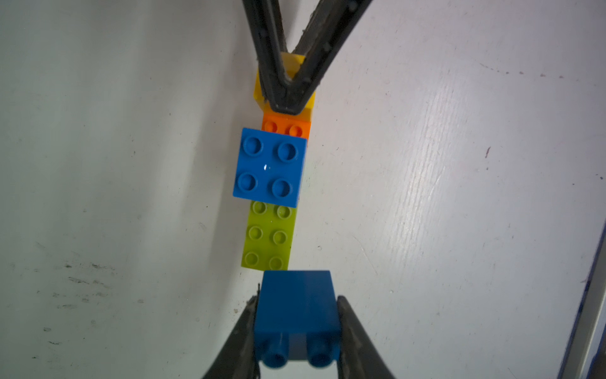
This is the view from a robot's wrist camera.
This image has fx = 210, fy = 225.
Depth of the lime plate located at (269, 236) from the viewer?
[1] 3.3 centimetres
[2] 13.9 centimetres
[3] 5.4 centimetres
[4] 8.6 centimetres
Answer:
2
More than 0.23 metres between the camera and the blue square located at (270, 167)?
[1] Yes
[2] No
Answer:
2
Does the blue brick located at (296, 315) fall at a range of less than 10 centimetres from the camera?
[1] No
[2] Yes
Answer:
2
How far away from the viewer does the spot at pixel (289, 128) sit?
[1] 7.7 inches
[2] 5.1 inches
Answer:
2
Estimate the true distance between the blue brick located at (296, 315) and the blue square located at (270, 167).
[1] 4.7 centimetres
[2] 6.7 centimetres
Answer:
2
